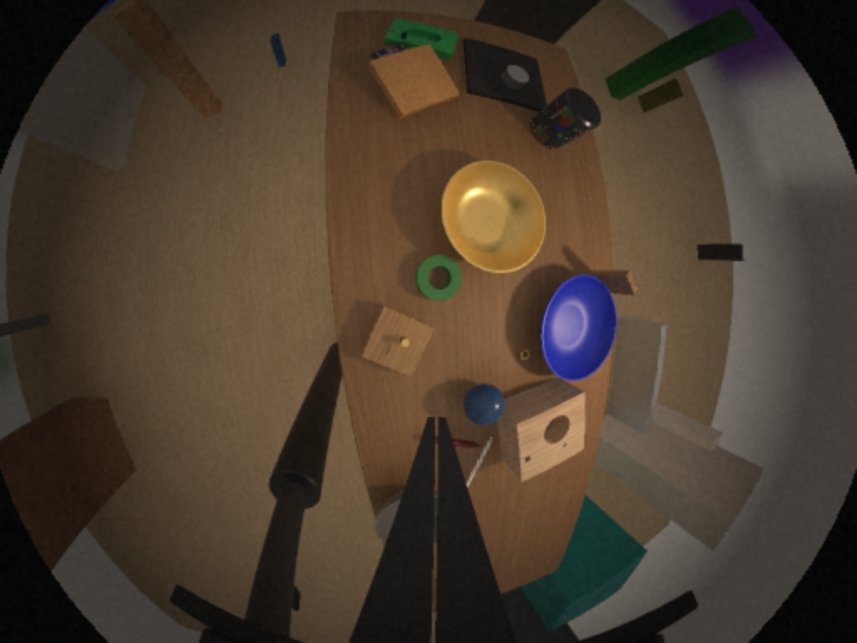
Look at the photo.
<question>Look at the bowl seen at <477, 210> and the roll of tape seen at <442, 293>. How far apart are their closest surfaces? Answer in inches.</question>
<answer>about 0.6 inches</answer>
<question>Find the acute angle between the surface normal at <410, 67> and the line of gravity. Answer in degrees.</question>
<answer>about 15°</answer>
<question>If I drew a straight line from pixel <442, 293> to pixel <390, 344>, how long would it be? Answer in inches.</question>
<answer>about 3.8 inches</answer>
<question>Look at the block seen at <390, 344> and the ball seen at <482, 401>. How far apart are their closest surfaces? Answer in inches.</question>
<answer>about 3.4 inches</answer>
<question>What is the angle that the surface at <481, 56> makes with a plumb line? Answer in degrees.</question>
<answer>about 90°</answer>
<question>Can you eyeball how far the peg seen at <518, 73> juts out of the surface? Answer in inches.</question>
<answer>about 1.0 inches</answer>
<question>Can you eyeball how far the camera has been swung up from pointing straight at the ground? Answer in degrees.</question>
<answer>about 15°</answer>
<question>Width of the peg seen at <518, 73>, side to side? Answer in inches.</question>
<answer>about 1.7 inches</answer>
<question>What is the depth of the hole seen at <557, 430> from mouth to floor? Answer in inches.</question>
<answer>about 1.4 inches</answer>
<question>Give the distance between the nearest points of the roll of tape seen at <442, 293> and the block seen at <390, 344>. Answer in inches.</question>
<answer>about 1.3 inches</answer>
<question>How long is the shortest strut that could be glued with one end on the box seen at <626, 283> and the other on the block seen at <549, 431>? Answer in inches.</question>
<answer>about 6.9 inches</answer>
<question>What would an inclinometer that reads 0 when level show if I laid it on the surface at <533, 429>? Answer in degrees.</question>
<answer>about 0°</answer>
